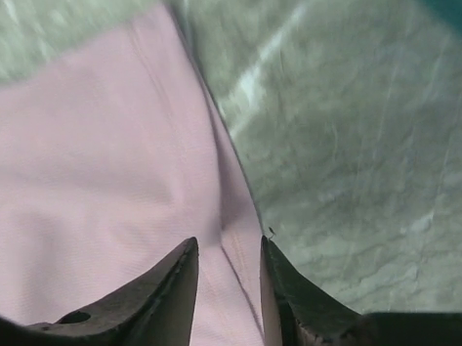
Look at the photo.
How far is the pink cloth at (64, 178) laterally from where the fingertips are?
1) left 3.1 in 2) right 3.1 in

1

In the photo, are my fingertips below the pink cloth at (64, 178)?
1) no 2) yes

2

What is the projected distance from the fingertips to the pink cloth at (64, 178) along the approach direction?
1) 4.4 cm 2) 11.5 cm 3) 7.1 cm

1

